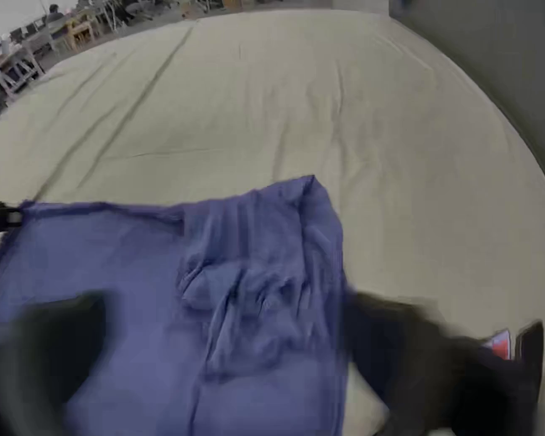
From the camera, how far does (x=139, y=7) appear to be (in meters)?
2.637

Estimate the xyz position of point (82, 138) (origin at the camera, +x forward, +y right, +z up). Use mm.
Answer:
(372, -397, 162)

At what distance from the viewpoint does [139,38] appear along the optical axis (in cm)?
73.5

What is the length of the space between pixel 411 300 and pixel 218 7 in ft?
13.688

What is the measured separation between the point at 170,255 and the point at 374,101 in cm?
43.2

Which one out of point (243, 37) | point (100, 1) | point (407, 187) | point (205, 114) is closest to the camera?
point (407, 187)

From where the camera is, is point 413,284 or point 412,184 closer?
point 413,284

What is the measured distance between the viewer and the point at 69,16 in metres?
2.234

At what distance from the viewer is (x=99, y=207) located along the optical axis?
0.282 m

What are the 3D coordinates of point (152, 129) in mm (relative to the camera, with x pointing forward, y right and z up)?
(370, -212, 157)

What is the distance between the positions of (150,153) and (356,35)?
2.372 ft

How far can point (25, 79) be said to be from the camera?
0.846m

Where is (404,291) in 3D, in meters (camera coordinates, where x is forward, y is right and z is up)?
(0.232, 0.145, -0.082)

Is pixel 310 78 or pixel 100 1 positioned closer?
pixel 310 78

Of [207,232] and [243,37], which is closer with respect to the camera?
[207,232]

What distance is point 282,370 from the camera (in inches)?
7.63

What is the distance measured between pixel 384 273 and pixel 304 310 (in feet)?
0.319

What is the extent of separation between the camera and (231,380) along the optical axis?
0.187 meters

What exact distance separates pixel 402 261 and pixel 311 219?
0.390 feet

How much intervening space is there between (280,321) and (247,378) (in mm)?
62

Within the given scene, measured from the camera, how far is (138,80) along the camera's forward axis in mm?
483

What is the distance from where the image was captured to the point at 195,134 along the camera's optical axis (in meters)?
0.356

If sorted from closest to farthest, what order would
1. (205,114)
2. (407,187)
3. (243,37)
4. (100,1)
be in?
1. (407,187)
2. (205,114)
3. (243,37)
4. (100,1)
